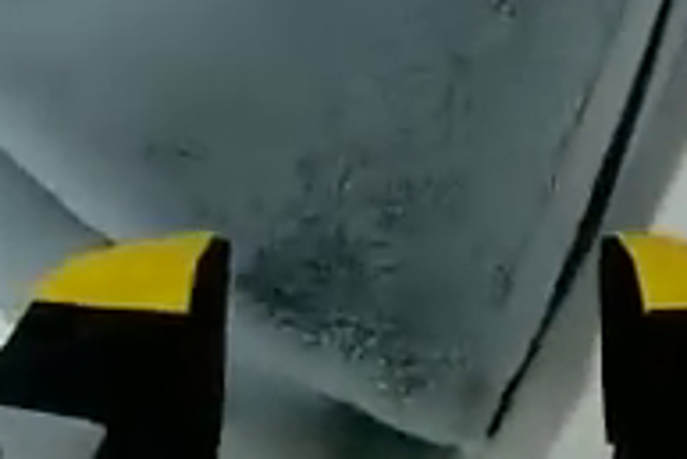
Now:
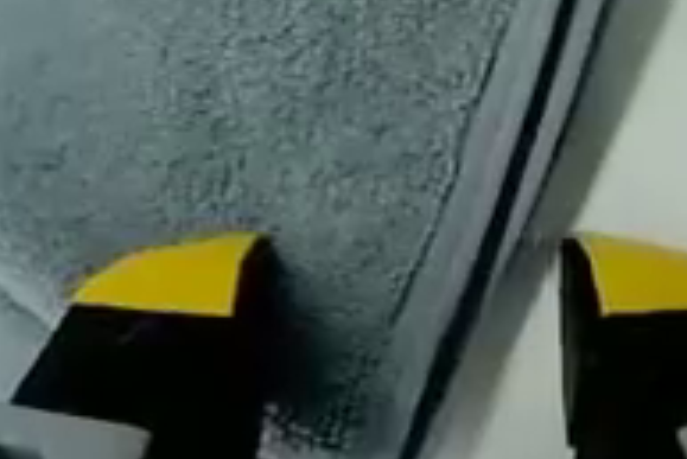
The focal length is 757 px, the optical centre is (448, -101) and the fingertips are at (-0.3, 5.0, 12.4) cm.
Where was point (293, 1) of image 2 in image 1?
[410, 32]
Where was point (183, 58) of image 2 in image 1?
[307, 72]
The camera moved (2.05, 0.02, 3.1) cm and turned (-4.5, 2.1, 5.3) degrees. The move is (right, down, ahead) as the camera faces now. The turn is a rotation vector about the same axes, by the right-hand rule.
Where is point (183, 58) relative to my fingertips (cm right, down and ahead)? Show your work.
Same point in image 1: (307, 72)
Lens distortion: too large to triangulate
Depth ≈ 13.5 cm
Right of the camera ≈ -5.0 cm
Down from the camera ≈ 3.0 cm
From the fingertips = (right, down, depth) - fingertips = (-5.0, 3.0, 13.5) - (-0.3, 5.0, 12.4) = (-4.7, -2.0, 1.1) cm
Is that point where the fingertips would close? no
